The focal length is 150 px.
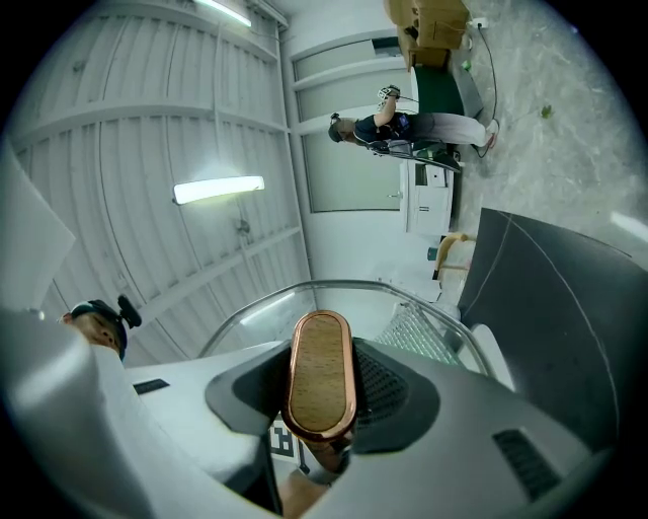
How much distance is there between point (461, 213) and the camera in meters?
1.55

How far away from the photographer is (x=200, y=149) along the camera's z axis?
4.115 feet

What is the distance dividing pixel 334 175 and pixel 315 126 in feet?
3.24

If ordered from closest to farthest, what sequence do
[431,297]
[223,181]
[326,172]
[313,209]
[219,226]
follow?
[223,181]
[219,226]
[431,297]
[326,172]
[313,209]

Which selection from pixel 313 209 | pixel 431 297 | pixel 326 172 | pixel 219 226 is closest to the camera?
pixel 219 226

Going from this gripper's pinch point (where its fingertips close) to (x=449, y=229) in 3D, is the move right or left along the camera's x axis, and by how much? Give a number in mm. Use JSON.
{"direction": "right", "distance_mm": 1724}

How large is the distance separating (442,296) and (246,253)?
119.04 inches

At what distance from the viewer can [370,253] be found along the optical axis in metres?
2.85

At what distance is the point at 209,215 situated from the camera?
154.5 centimetres

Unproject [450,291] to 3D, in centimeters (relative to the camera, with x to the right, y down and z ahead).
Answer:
(180.0, 36.1, 182.0)

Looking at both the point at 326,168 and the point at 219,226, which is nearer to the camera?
the point at 219,226

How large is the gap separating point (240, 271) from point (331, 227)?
1.85 m

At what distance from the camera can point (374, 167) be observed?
87.75 inches

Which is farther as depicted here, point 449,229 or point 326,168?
point 326,168

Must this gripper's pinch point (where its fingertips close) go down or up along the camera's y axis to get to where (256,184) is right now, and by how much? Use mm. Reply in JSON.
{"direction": "up", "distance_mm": 1117}

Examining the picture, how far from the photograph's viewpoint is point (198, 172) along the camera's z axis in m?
1.32

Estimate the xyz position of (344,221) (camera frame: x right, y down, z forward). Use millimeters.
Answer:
(382, -849, 2822)

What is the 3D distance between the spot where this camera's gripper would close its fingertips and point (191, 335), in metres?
2.18

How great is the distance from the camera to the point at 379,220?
2536 mm

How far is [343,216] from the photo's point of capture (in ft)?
9.14

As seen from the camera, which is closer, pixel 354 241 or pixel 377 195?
pixel 377 195

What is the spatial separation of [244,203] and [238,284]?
46.91 inches

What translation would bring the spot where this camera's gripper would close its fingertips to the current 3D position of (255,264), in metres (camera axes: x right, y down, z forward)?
(-1.100, -0.087, 2.223)

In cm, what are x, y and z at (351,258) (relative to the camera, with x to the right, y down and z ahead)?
(55.2, -14.5, 306.0)

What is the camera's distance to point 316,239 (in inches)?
127.55

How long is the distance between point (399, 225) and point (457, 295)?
1.42 m

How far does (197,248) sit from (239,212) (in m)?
0.75
